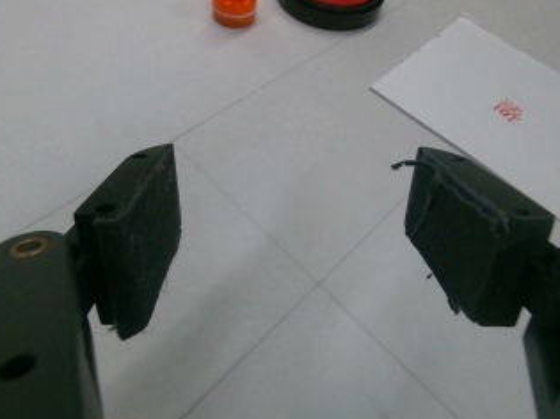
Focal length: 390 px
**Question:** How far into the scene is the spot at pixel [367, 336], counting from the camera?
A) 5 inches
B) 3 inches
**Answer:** A)

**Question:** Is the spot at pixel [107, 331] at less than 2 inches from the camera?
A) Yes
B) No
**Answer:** B)

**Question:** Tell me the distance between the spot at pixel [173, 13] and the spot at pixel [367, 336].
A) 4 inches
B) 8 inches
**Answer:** B)

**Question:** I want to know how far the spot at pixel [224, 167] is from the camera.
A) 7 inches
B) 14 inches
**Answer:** A)

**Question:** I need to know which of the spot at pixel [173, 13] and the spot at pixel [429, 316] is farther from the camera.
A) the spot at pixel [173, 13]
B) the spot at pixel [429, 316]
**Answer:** A)

